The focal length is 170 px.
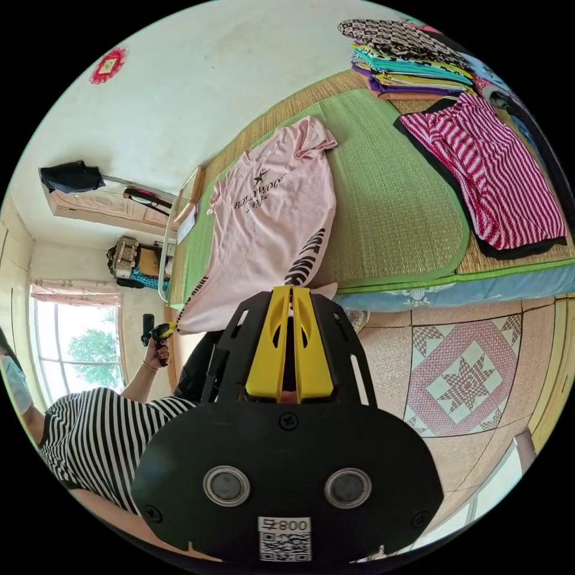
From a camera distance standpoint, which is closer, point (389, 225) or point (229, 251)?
point (389, 225)

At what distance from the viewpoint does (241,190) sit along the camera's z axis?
1.791ft

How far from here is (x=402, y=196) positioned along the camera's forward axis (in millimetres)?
227

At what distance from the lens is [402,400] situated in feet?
1.829

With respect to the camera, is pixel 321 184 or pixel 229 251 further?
pixel 229 251

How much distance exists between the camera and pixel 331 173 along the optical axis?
319 mm

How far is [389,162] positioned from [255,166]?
1.528 feet

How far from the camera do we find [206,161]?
2.690ft

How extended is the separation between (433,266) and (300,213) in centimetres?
29.2

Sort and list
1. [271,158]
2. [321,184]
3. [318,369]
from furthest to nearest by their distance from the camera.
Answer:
[271,158] → [321,184] → [318,369]

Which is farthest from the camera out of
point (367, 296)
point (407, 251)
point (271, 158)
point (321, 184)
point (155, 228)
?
point (155, 228)

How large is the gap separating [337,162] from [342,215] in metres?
0.152

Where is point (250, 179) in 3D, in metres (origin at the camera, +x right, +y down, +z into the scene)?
(-0.135, -0.402, 0.516)

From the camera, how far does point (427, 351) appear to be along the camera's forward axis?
52.4 cm

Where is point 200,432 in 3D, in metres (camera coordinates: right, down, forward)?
(-0.028, 0.045, 0.038)

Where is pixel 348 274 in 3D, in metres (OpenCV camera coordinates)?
(0.105, -0.030, 0.281)

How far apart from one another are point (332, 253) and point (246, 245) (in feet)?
0.904

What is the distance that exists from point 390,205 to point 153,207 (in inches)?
65.76

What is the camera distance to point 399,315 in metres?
0.627

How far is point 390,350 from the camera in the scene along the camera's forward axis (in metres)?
0.632

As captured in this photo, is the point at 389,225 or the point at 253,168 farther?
the point at 253,168

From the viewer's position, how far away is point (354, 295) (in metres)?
0.282

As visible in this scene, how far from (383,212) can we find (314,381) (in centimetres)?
30.2
